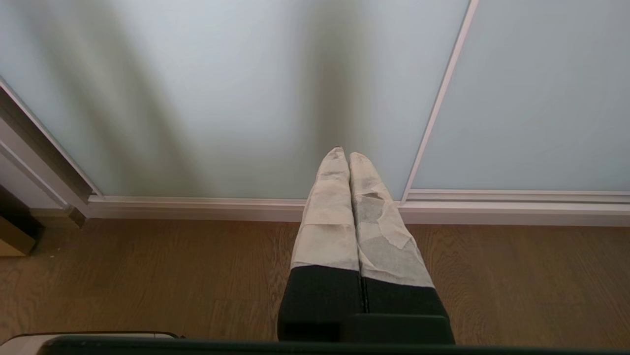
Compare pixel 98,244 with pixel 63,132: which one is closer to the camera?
pixel 63,132
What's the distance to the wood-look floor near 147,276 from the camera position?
about 84.6 cm
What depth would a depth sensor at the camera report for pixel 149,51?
about 55.7 cm
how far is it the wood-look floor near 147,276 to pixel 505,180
about 99.5 cm
